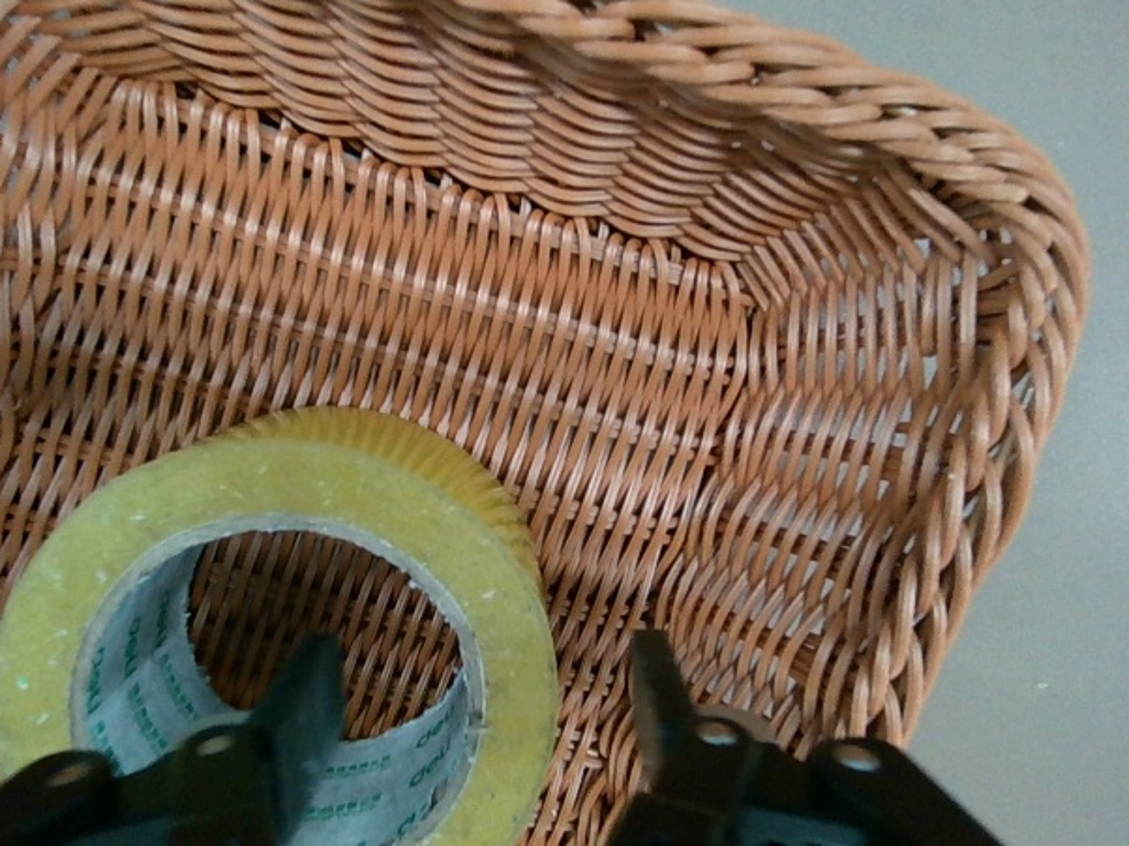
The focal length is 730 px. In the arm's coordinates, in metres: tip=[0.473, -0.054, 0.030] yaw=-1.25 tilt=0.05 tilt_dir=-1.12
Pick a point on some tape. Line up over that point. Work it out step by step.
Tape: pixel (490, 582)
Spot straight below the gripper: (485, 663)
Error right in the picture ≈ 0.002 m
Error up in the picture ≈ 0.029 m
Picture right, in the arm's axes = (cos(yaw), sin(yaw)) = (cos(-1.25), sin(-1.25)) = (0.315, -0.949)
Picture up, in the arm's axes = (-sin(yaw), cos(yaw)) = (0.949, 0.315)
Move = error right × picture right + error up × picture up = 0.002 × (0.315, -0.949) + 0.029 × (0.949, 0.315) = (0.028, 0.007) m
New position = tip + move = (0.473, -0.054) + (0.028, 0.007) = (0.501, -0.047) m
Length of the move = √(0.028² + 0.007²) = 0.029 m
Lined up before the move (within 0.02 m)? 0.029 ≥ 0.02, so no
